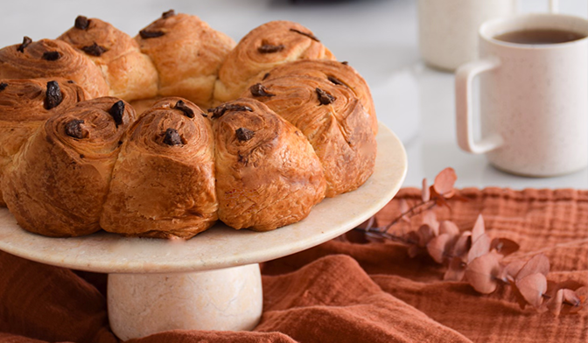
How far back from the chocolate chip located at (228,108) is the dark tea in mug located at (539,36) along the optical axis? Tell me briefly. Approximately 25.1 centimetres.
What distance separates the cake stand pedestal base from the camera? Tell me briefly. About 66.7 centimetres from the camera.
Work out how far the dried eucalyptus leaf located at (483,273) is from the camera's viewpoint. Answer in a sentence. The depth is 69.8 centimetres.
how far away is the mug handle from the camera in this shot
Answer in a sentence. It's 84.4 centimetres away.
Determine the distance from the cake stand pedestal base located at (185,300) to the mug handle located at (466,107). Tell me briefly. Best guess: 29.0 centimetres.
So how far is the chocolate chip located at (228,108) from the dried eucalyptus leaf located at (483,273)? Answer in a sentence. My estimate is 19.8 centimetres.
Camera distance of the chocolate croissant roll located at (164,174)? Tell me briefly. Estimated at 58.8 centimetres.
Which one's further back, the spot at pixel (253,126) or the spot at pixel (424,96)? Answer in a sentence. That would be the spot at pixel (424,96).
